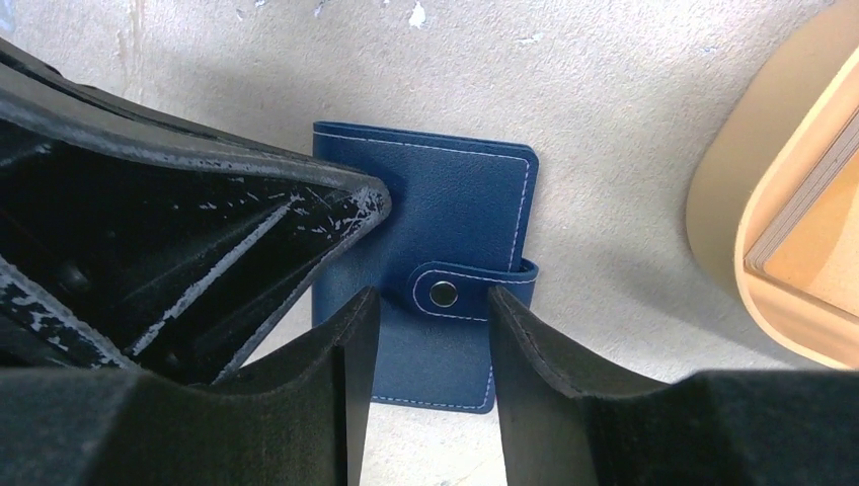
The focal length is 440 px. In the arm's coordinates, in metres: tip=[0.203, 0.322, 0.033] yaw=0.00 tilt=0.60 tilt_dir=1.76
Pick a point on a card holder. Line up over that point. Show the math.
Card holder: pixel (440, 253)
Where the gripper would land: (434, 290)
Offset right in the picture ≈ 0.002 m
Offset up in the picture ≈ 0.013 m
Picture right, in the arm's axes = (cos(yaw), sin(yaw)) = (cos(0.00), sin(0.00)) = (1.000, 0.000)
Picture up, in the arm's axes = (-sin(yaw), cos(yaw)) = (0.000, 1.000)
Move = offset right × picture right + offset up × picture up = 0.002 × (1.000, 0.000) + 0.013 × (0.000, 1.000) = (0.002, 0.013) m
Target = tip + move = (0.203, 0.322) + (0.002, 0.013) = (0.205, 0.335) m
Length of the move = √(0.002² + 0.013²) = 0.013 m
Lined up already (within 0.02 m)? 0.013 < 0.02, so yes
